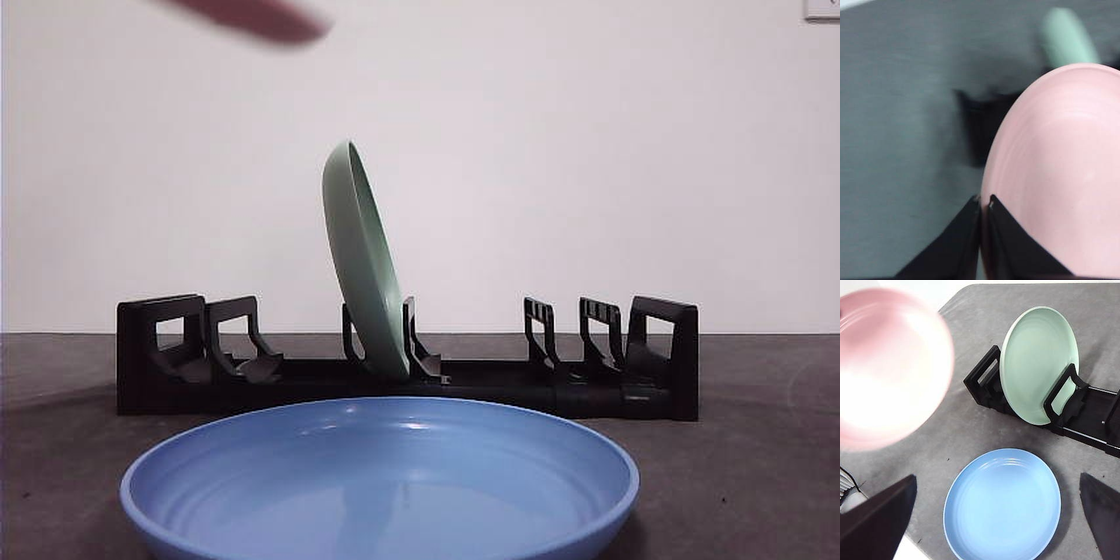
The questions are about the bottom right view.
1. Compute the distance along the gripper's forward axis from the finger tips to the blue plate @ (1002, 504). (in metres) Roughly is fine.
0.25
